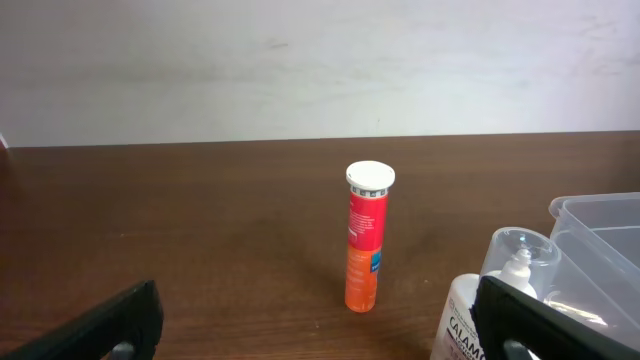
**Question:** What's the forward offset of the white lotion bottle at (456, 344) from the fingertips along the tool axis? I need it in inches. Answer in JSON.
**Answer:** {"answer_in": 2.7}

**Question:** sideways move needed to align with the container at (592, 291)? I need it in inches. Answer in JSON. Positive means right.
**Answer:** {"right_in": 8.1}

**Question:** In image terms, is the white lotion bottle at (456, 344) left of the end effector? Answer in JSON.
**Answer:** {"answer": false}

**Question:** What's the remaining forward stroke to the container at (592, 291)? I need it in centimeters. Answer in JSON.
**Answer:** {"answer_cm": 11.1}

